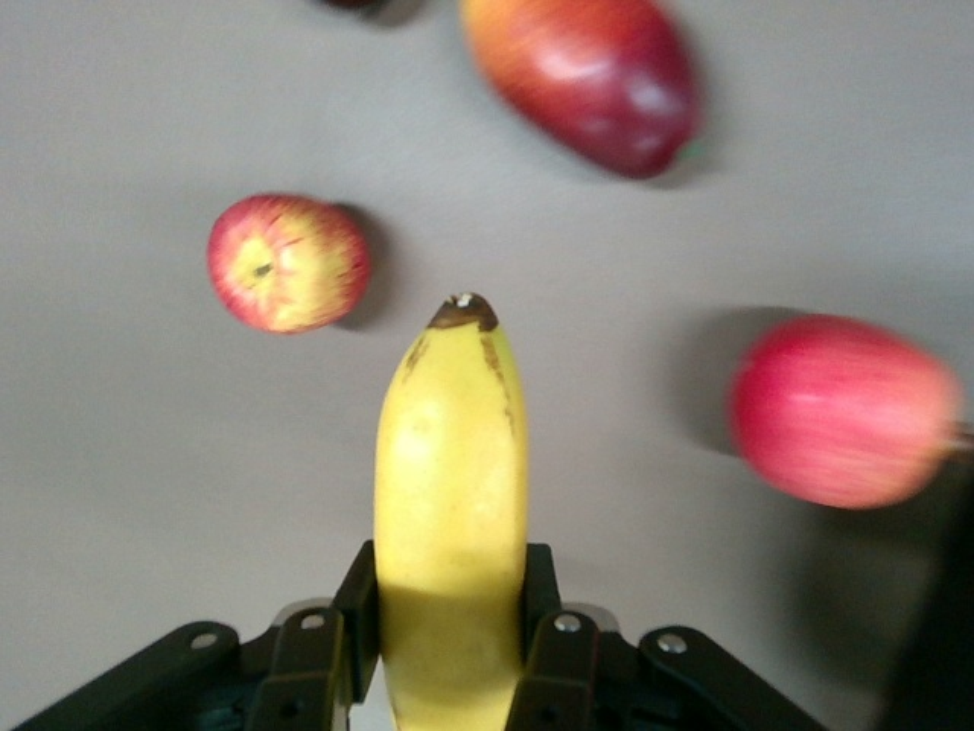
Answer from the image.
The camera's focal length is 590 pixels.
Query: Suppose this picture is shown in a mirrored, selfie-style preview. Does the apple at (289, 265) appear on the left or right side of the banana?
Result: right
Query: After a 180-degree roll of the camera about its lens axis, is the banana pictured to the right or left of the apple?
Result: left
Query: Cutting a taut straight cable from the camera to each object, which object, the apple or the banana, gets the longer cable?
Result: the apple
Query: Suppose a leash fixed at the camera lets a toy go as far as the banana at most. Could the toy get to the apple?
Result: no
